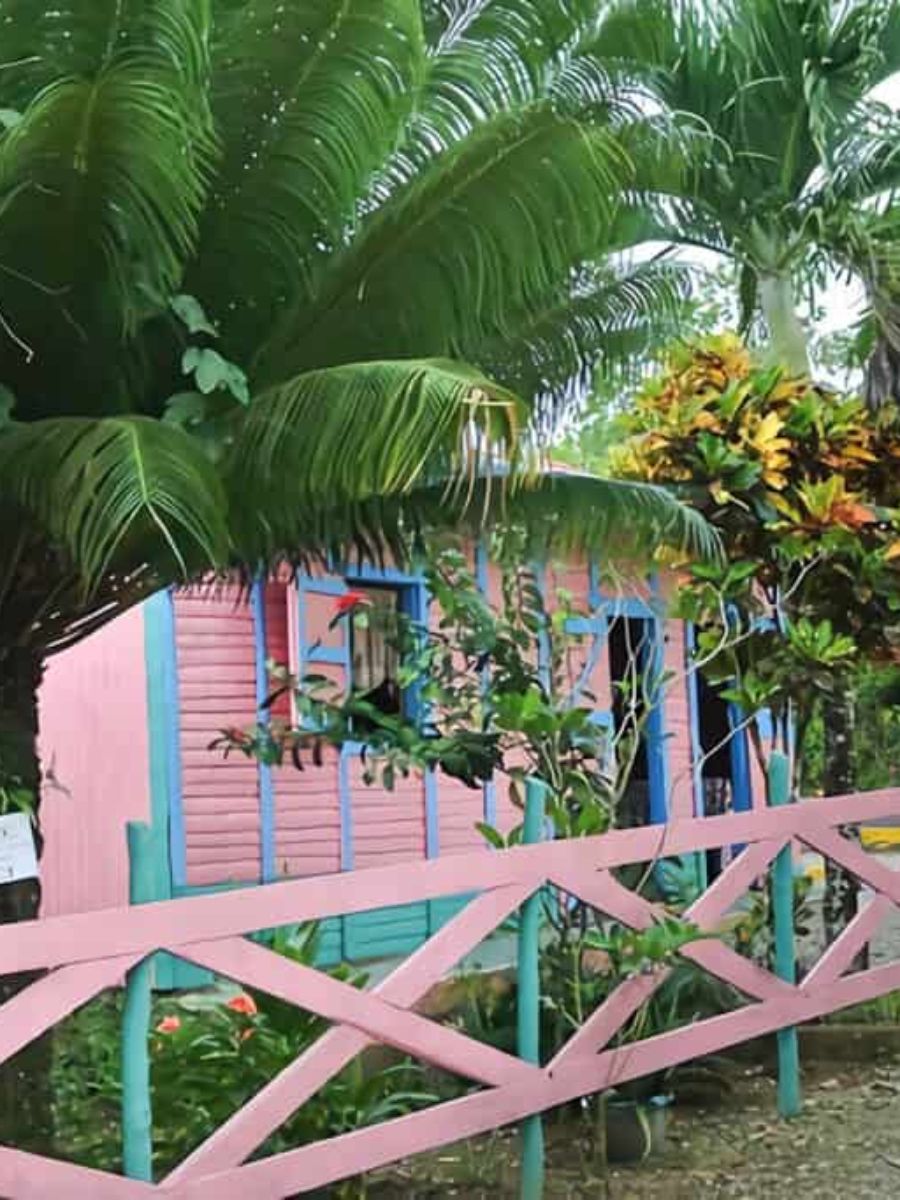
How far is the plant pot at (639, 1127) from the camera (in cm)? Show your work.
Edge pixels: (633, 1099), (633, 1164)
Real size ≈ 23.0 cm
Apparent size = 1164 − 1099 = 65 px
Focal length ≈ 1770 px
Distance = focal length × real size ÷ apparent size = 1770 × 23.0 ÷ 65 = 626.3 cm
